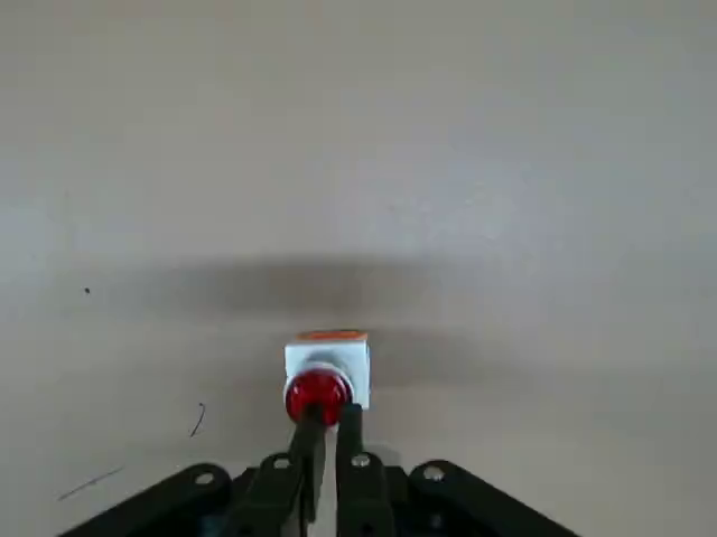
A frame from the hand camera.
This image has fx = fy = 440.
**What's the distance from my viewpoint to point x=140, y=59 in millimetres?**
243

**Let me know the depth of point x=262, y=313. (in millimetres)**
245

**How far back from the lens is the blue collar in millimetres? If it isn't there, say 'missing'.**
missing

**dist the red button switch at x=324, y=375 to point x=96, y=509 in millimetres? If it isn't there, say 'missing'.**
194

